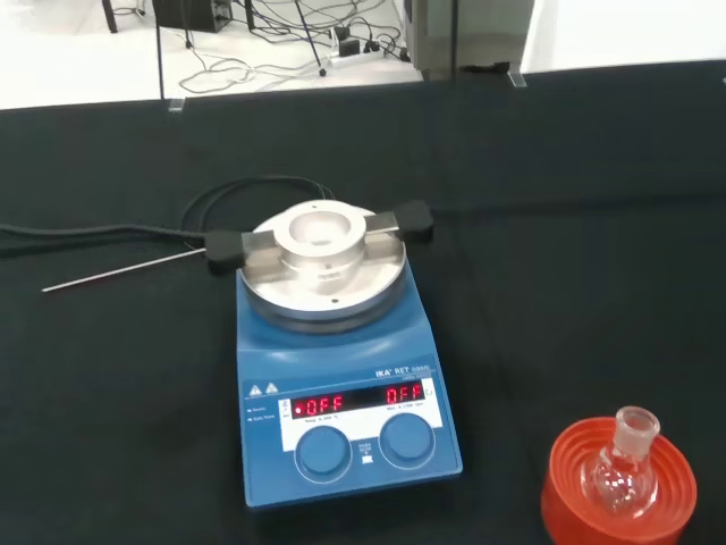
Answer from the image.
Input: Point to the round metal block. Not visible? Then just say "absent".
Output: x=322, y=263
